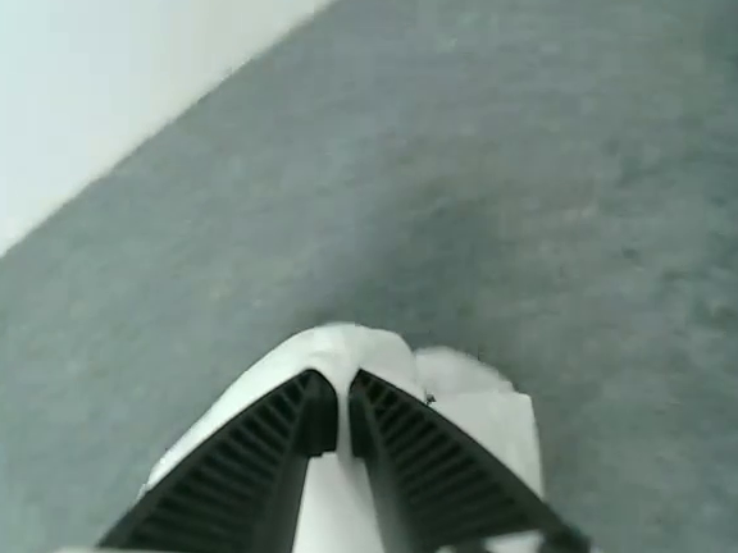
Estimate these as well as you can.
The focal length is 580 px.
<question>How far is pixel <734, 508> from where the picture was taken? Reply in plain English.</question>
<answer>It's 27.7 cm away.</answer>
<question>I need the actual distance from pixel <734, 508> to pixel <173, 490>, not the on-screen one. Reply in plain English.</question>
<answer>It comes to 29.0 cm.</answer>
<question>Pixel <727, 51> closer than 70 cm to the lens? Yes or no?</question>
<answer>yes</answer>
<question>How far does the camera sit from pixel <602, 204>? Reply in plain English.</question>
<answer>Pixel <602, 204> sits about 34.9 cm away.</answer>
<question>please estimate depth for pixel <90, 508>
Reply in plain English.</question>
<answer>Its depth is about 34.2 cm.</answer>
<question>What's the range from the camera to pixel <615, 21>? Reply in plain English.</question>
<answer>Roughly 39.8 cm from the viewpoint.</answer>
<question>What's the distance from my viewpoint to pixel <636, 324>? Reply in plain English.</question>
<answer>Somewhere near 31.9 cm.</answer>
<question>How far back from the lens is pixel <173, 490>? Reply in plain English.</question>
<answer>The camera is 9.1 cm from pixel <173, 490>.</answer>
